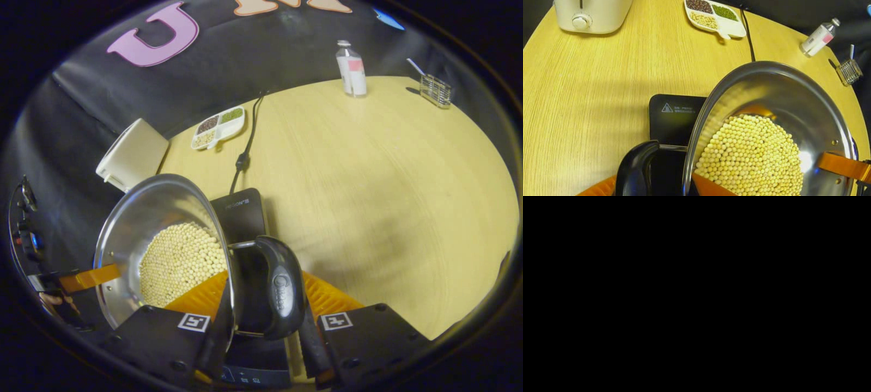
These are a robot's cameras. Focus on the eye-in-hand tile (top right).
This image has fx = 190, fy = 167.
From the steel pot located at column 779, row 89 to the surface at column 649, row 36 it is 253 millimetres.
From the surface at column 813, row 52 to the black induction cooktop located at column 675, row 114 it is 585 millimetres.
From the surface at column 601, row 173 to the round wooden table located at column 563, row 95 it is 132 millimetres.
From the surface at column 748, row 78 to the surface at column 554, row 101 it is 244 millimetres.
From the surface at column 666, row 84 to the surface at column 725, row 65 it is 139 millimetres.
